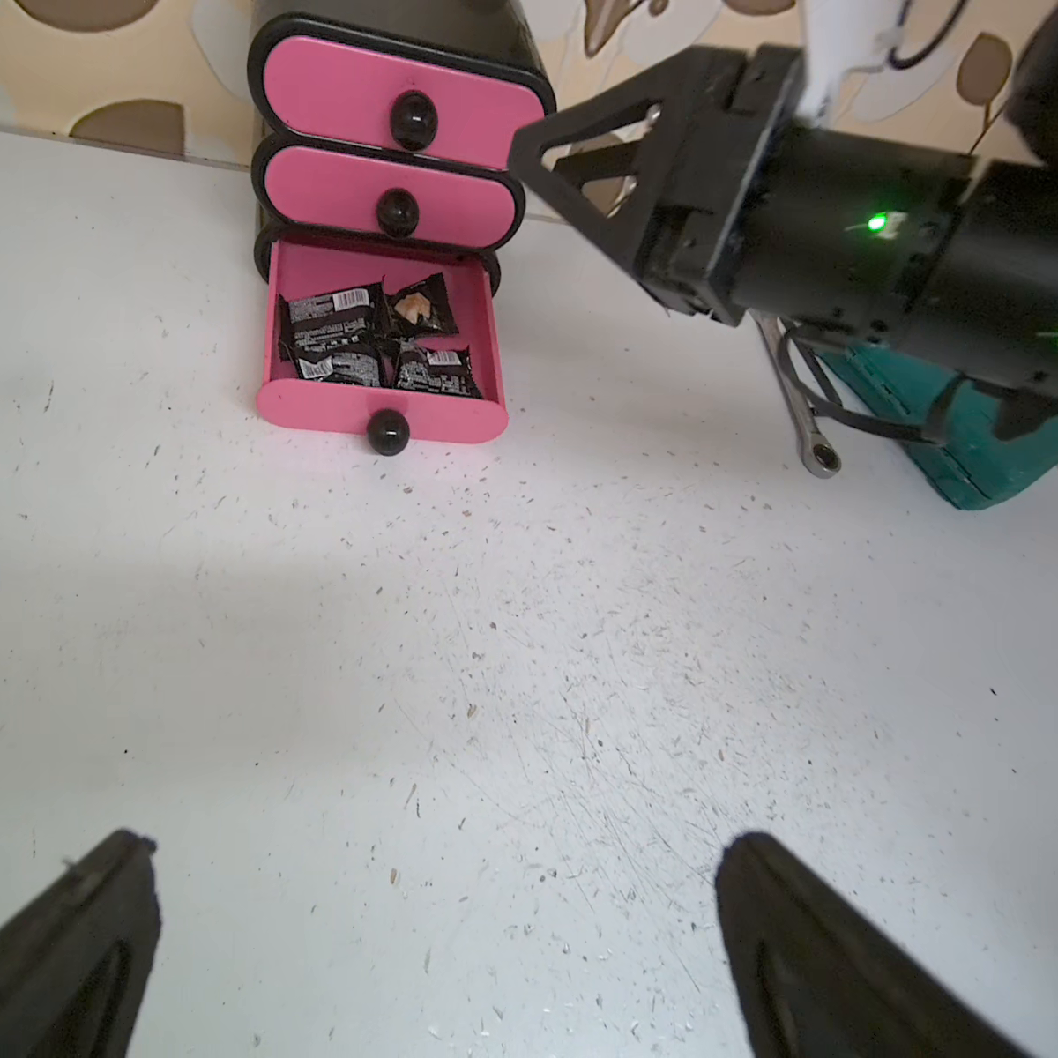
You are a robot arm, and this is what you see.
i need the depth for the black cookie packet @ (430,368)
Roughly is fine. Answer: 44cm.
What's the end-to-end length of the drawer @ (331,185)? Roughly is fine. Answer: 19cm.
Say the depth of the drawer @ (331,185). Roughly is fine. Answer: 41cm.
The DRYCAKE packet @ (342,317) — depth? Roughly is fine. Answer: 43cm.
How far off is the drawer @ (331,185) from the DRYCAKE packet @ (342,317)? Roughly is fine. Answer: 8cm.
